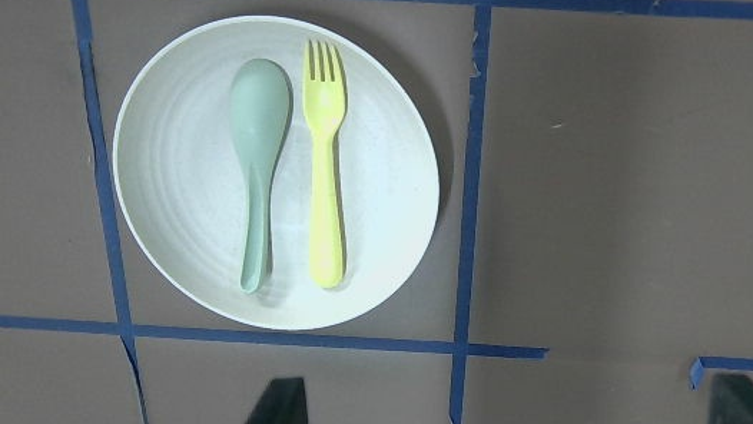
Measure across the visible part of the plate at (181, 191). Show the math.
Physical size ≈ 19.7 cm
Edges: (125, 97), (426, 248)
Apparent size = √((426 - 125)² + (248 - 97)²) = 337 px
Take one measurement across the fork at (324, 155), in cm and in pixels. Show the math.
Physical size ≈ 15.6 cm
Edges: (324, 43), (324, 287)
Apparent size = 287 - 43 = 244 px
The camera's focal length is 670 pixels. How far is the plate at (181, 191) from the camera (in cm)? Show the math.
Distance from the camera = focal length × physical size / apparent size = 670 × 19.7 / 337 = 39.2 cm
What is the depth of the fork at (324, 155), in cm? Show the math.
Distance from the camera = focal length × physical size / apparent size = 670 × 15.6 / 244 = 42.8 cm
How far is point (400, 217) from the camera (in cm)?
43.2
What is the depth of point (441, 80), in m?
0.408
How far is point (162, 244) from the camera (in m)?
0.429
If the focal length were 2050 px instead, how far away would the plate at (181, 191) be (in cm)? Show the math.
Distance from the camera = focal length × physical size / apparent size = 2050 × 19.7 / 337 = 119.8 cm
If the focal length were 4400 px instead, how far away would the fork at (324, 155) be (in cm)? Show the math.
Distance from the camera = focal length × physical size / apparent size = 4400 × 15.6 / 244 = 281.3 cm
